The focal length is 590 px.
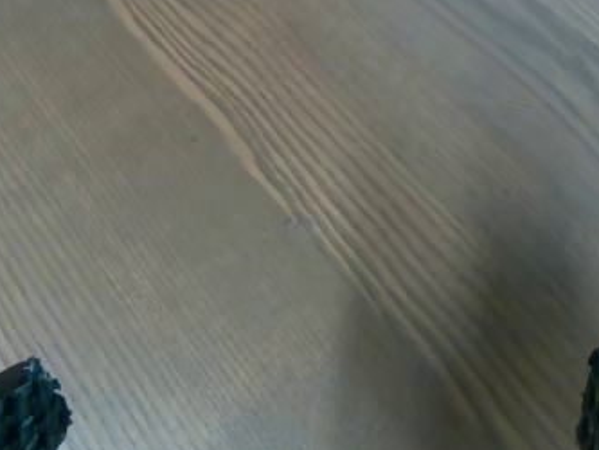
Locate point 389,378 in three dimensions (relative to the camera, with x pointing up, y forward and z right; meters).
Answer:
(-0.082, 0.315, 0.048)

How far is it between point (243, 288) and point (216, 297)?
0.051 ft

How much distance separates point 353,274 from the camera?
33.7 centimetres

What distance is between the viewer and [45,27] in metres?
0.389

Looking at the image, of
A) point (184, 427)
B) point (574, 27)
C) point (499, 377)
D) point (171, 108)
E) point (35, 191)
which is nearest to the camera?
point (184, 427)

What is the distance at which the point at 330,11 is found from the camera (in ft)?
1.371

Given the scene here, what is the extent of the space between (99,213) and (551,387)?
271 millimetres

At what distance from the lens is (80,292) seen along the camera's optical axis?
320 mm

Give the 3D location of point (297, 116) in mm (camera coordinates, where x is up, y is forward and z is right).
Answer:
(71, 378, -1)

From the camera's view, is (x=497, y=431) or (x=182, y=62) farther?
(x=182, y=62)

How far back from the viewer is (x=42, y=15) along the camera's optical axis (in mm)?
394

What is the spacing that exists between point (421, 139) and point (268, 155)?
0.101 metres

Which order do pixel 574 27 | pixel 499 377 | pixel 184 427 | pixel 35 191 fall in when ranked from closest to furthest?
pixel 184 427 → pixel 499 377 → pixel 35 191 → pixel 574 27

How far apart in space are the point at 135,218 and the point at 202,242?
4.1 cm

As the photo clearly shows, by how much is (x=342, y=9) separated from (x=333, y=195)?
0.504 ft

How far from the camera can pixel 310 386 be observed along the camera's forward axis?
0.310 meters

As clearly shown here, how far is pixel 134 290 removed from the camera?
323 mm

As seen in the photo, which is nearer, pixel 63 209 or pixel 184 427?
pixel 184 427

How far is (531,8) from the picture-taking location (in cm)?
43.8

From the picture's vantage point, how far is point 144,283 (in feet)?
1.065

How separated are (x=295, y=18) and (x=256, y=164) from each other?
0.124 m

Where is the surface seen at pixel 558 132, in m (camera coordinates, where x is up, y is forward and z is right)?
(0.064, 0.391, 0.178)

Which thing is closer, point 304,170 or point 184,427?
point 184,427
